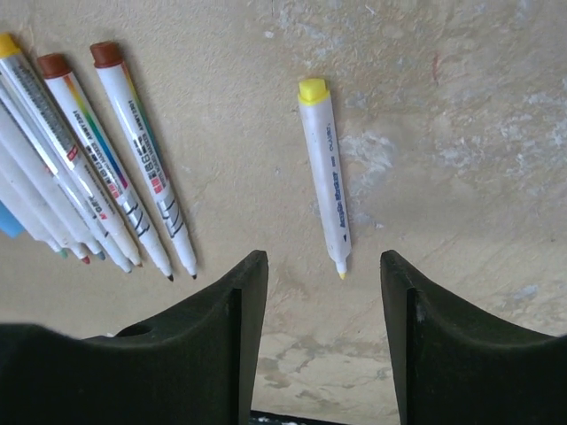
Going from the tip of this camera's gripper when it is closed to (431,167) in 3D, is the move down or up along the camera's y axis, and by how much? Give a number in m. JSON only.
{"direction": "up", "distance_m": 0.038}

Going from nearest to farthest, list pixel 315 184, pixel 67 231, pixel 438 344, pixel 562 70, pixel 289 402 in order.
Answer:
pixel 438 344 < pixel 562 70 < pixel 315 184 < pixel 67 231 < pixel 289 402

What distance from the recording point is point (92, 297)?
0.283 metres

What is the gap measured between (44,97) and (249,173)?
0.303ft

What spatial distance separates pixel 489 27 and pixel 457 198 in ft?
0.245

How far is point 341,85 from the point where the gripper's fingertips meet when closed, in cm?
6.9

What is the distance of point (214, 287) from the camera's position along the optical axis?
10.7cm

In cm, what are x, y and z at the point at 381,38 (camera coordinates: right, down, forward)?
(3.6, -6.3, 13.6)

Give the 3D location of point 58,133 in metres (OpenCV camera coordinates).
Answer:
(-0.101, -0.036, 0.185)

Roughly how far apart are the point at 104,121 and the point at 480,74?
0.164 metres

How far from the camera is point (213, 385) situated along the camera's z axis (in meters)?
0.079

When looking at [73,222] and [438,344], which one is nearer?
[438,344]

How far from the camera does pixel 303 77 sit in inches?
6.00

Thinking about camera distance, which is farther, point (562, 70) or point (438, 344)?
point (562, 70)

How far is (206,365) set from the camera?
7.6 cm

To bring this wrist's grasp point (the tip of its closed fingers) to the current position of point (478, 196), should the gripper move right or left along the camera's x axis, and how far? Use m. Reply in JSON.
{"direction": "right", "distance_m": 0.074}

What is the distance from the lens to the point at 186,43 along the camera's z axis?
154 mm

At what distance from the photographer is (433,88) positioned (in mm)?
143

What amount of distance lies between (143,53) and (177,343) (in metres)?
0.135

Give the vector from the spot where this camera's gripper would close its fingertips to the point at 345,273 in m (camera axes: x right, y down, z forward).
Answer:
(0.018, 0.015, 0.059)

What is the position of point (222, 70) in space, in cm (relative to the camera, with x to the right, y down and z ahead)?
(-2.4, -5.7, 15.8)

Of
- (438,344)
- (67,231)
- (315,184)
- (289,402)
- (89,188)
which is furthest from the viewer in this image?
(289,402)

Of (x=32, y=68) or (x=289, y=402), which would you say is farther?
(x=289, y=402)

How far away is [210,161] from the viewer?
188 millimetres

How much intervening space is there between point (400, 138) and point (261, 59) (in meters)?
0.065

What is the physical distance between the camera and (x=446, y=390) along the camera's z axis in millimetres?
65

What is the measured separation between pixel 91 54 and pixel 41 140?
0.168 ft
